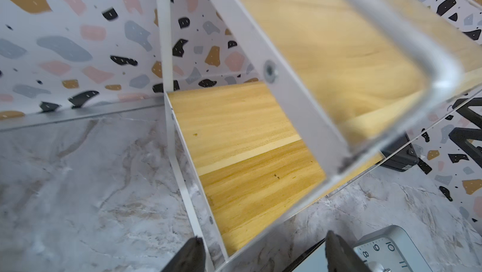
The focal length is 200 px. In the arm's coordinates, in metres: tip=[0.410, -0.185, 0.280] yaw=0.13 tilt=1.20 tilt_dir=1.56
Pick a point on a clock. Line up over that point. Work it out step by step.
Clock: at (386, 249)
Where the gripper would land: (266, 245)
Gap right in the image ≈ 0.281 m
Gap up in the image ≈ 0.056 m
Image right, in the arm's axes = (cos(yaw), sin(yaw)) = (cos(0.13), sin(0.13)) = (0.992, 0.130)
Image up, in the arm's axes = (-sin(yaw), cos(yaw)) = (-0.130, 0.992)
Move = gap right × image right + gap up × image up = 0.281 × (0.992, 0.130) + 0.056 × (-0.130, 0.992) = (0.271, 0.092) m
Target = tip + move = (0.410, -0.185) + (0.271, 0.092) = (0.681, -0.093) m
Distance to move = √(0.271² + 0.092²) = 0.286 m
Lined up already (within 0.02 m)? 0.286 ≥ 0.02, so no
